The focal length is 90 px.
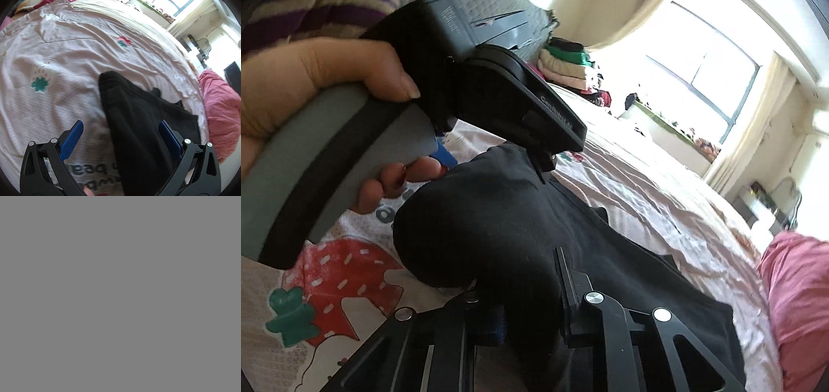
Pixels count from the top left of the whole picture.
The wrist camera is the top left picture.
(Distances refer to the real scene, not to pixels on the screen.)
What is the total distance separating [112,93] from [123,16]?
0.600 meters

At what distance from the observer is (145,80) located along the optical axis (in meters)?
0.234

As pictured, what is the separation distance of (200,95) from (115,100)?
72.7cm

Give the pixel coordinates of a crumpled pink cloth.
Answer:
[221, 113]

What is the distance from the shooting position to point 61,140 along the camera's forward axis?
65mm

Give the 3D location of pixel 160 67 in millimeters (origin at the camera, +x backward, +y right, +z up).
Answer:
(-319, 152, 108)

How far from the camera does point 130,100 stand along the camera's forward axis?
16.4 centimetres

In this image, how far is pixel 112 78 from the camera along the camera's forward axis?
0.163 meters

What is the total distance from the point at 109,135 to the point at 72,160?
7.2 centimetres

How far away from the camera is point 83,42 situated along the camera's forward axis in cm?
18.6

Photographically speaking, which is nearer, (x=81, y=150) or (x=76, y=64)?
(x=81, y=150)

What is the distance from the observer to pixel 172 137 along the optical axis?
0.244 feet

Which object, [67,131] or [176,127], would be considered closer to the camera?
[67,131]

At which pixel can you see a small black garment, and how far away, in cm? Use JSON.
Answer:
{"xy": [143, 120], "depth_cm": 14.8}

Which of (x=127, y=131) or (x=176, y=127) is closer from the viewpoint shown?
(x=127, y=131)

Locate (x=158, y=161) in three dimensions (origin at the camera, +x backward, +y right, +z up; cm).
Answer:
(-11.7, 6.4, -10.9)

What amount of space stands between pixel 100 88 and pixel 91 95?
0.021m

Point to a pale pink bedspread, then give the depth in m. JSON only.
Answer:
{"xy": [60, 45], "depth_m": 0.155}

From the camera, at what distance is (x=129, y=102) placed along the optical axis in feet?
0.522

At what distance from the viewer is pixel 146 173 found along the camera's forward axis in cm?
9.7
